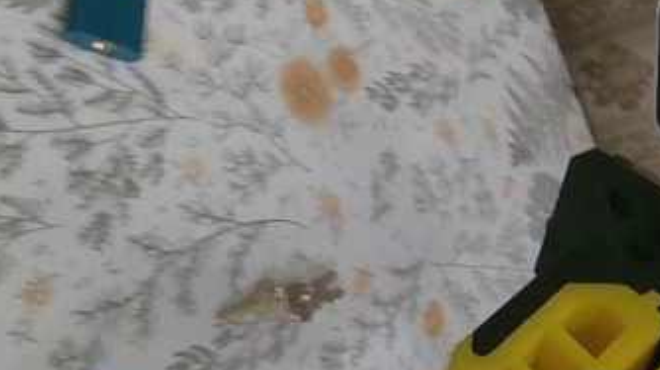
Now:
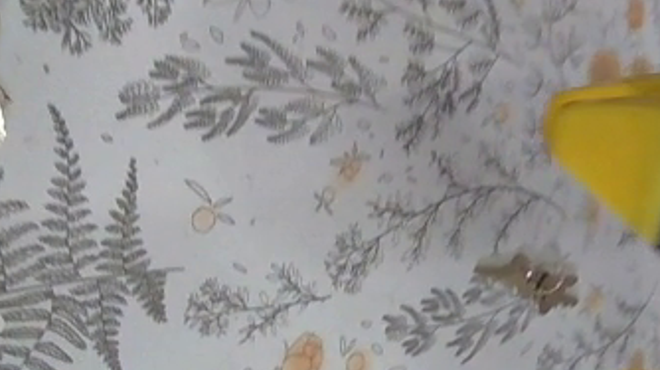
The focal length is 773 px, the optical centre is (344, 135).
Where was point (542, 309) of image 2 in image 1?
[306, 316]
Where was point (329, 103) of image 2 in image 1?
out of view
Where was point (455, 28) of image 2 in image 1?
[111, 118]
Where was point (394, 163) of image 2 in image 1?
[88, 265]
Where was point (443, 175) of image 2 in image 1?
[148, 251]
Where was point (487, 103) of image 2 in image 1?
[174, 167]
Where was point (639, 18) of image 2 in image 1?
[322, 15]
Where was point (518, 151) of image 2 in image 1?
[226, 192]
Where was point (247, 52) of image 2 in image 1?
out of view
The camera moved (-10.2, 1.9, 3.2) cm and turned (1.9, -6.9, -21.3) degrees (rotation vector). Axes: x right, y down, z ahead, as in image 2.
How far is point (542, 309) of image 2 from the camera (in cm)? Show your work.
Same point in image 1: (306, 316)
Lens distortion: small
Without the rotation = (306, 316) rotated by (-1.9, 6.9, 21.3) degrees = (329, 333)
Disparity in x = 329 - 542 = -213 px
Pixels from centre = 329 - 344 = -15 px
Depth = (focal length * move right - pixels from centre * move ahead) / disparity = (773 * (-10.2) - (-15) * 3.2) / (-213) = (-7884.6 - (-48)) / (-213) = -7836.6 / (-213) = 36.8 cm
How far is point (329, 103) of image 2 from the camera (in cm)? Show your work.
Same point in image 1: out of view, so can't triangulate
Depth ~ 27.6 cm
